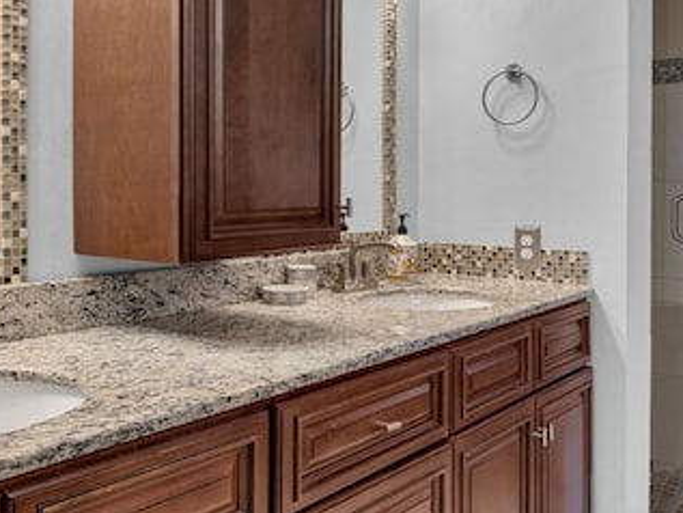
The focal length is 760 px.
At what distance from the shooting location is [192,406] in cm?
107

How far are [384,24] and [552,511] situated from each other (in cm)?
164

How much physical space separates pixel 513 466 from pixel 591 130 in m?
1.10

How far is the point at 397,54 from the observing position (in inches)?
109

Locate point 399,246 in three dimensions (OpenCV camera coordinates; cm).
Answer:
(18, -4, 256)

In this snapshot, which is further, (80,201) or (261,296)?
(261,296)

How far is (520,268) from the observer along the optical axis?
8.75 ft

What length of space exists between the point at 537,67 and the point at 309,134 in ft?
4.08

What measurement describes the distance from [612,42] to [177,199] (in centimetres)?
166

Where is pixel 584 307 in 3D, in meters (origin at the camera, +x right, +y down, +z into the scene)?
(0.74, 0.15, 2.48)

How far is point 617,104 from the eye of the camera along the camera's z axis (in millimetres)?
2452

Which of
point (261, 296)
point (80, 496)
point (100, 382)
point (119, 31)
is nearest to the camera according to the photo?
point (80, 496)

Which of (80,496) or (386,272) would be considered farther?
(386,272)

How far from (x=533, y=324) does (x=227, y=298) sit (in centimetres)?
83

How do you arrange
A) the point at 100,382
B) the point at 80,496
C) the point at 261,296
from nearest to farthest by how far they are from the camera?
the point at 80,496 < the point at 100,382 < the point at 261,296

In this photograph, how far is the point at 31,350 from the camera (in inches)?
53.2

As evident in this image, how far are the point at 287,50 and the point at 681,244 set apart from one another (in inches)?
111

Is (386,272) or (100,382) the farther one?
(386,272)

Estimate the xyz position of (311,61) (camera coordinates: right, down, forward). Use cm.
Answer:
(-7, -43, 165)

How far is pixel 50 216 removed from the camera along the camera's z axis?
1.52 m

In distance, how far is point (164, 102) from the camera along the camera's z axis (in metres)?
1.38

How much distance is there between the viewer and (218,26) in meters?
1.41

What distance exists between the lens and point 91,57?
1483mm
